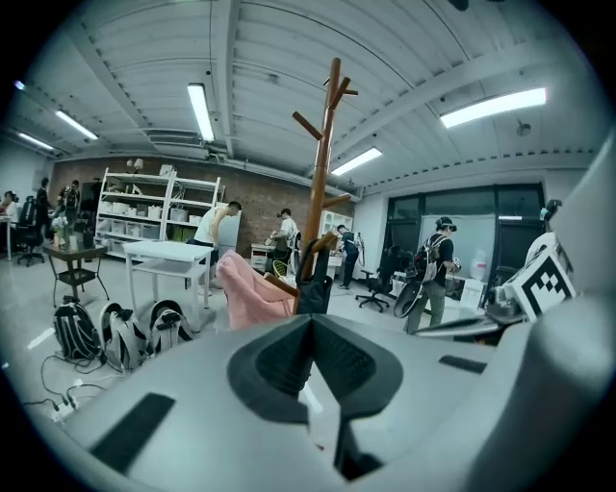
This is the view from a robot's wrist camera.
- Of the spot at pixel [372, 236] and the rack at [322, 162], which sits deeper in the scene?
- The spot at pixel [372, 236].
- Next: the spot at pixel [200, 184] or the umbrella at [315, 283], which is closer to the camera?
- The umbrella at [315, 283].
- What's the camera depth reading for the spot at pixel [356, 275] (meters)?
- Approximately 3.65 m.
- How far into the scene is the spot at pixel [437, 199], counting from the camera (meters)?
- Approximately 2.47 m.
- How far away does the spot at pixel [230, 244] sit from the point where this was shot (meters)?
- Approximately 2.57 m.
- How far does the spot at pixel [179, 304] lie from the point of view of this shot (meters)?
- Approximately 1.33 m.
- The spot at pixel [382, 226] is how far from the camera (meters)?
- Approximately 3.48 m.
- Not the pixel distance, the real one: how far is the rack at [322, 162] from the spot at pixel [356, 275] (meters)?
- Approximately 3.70 m.
